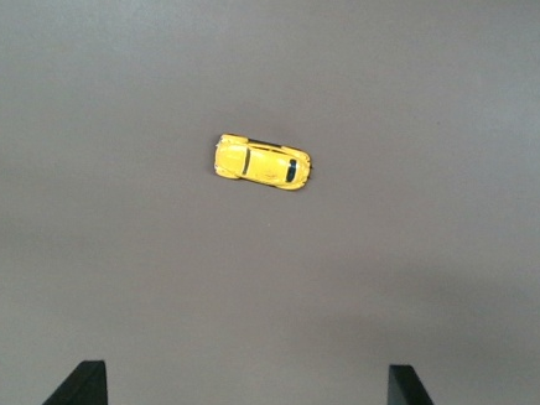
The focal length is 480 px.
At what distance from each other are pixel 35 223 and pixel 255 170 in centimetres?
28.1

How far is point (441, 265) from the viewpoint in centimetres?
56.1

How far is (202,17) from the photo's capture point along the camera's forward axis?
527mm

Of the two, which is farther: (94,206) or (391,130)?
(94,206)

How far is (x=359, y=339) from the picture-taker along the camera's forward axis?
23.01 inches

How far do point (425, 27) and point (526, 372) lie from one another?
431mm

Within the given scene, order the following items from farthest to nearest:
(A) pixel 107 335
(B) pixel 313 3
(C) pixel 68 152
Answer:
(A) pixel 107 335, (C) pixel 68 152, (B) pixel 313 3

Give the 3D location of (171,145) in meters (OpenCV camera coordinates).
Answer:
(-0.113, -0.066, 0.555)

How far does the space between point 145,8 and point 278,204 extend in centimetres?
26.4

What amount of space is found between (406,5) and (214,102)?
0.23m

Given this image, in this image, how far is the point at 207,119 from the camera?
0.55 meters

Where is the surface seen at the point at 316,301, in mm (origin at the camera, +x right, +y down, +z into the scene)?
(56, 120, 579)

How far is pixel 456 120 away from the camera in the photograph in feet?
1.74

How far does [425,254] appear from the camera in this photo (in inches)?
22.04

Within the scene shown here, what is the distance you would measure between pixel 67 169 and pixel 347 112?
332mm

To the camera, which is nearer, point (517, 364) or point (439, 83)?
point (439, 83)

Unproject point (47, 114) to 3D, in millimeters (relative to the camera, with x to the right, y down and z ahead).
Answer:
(-256, -101, 556)

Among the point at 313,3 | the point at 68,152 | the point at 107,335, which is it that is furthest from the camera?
the point at 107,335

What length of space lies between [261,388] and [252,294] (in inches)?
4.95

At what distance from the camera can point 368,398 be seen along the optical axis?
598mm

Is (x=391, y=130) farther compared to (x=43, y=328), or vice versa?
(x=43, y=328)

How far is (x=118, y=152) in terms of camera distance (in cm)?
56.0

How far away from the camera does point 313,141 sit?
21.45 inches
